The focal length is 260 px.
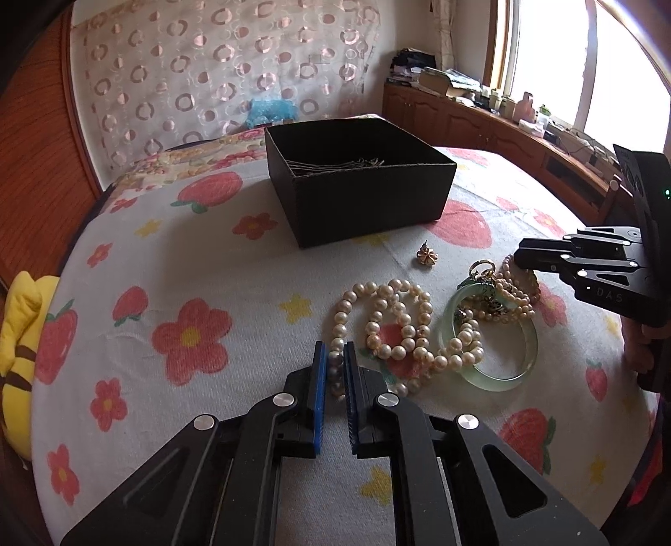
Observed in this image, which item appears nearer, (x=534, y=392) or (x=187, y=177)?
(x=534, y=392)

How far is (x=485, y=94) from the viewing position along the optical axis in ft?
3.894

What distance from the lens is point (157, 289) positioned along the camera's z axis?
0.154m

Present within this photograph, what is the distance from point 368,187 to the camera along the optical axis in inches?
6.21

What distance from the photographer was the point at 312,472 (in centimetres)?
9.2

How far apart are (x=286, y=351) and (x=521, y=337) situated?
14.9 centimetres

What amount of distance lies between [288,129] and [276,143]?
0.059 feet

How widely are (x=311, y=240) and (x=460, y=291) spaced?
0.342 ft

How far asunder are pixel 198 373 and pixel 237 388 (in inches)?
0.99

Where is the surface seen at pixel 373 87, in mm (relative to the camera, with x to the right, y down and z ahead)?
(323, -1667, 1681)

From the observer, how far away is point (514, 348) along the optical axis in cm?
13.1

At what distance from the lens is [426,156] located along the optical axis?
195 millimetres

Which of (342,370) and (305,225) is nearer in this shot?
(342,370)

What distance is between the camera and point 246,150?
39.39 inches

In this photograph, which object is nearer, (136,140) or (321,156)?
(321,156)

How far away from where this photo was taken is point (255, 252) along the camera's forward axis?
0.584ft

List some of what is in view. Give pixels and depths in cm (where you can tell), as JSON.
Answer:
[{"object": "strawberry-print bedspread", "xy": [235, 269], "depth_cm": 16.7}, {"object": "tangled pale green jade bangle", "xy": [499, 383]}, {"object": "white pearl strand", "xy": [407, 344]}, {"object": "black cardboard box", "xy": [361, 185], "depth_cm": 15.5}]

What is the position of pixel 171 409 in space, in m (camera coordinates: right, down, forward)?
(-0.086, 0.065, 0.104)
